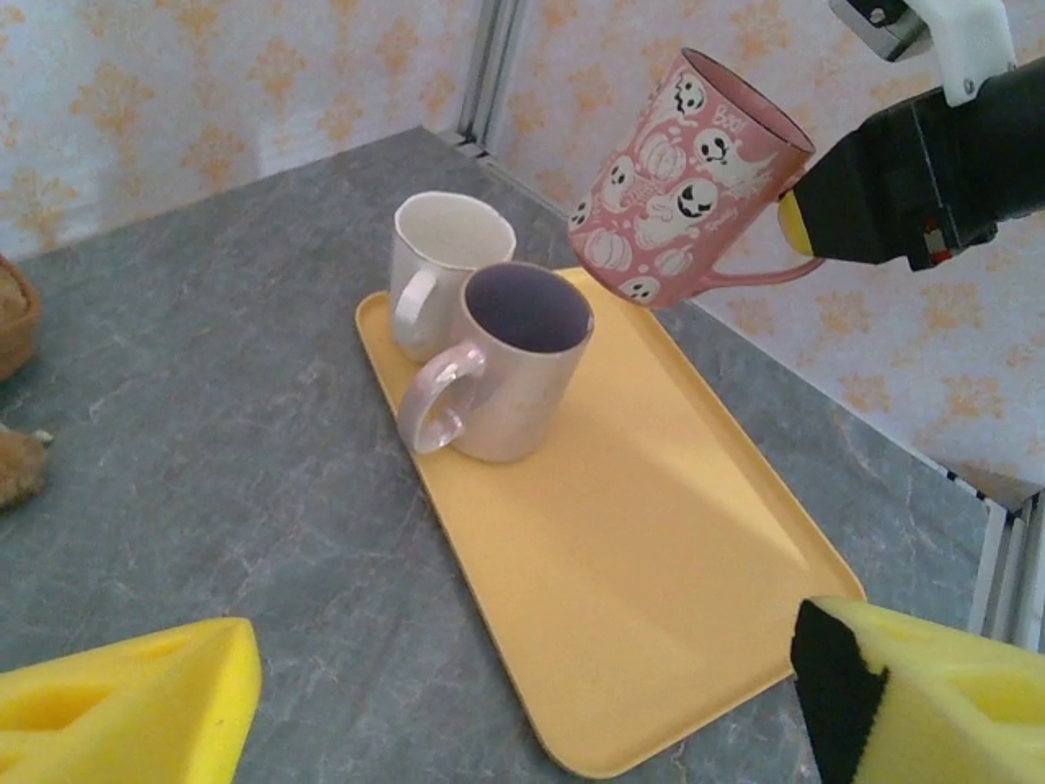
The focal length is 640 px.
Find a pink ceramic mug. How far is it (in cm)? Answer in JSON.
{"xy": [712, 154], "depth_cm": 30.8}
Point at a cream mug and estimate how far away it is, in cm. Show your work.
Pixel: (484, 399)
Endpoints: (457, 450), (546, 272)
Apparent size = sqrt((546 - 457)^2 + (450 - 272)^2) = 199 px
Actual size: about 13.5 cm
Depth = focal length * actual size / apparent size = 640 * 13.5 / 199 = 43.4 cm
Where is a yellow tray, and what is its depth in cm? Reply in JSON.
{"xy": [640, 559], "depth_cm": 43.9}
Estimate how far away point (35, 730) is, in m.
0.071
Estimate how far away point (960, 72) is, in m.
0.247
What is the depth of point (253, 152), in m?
0.587
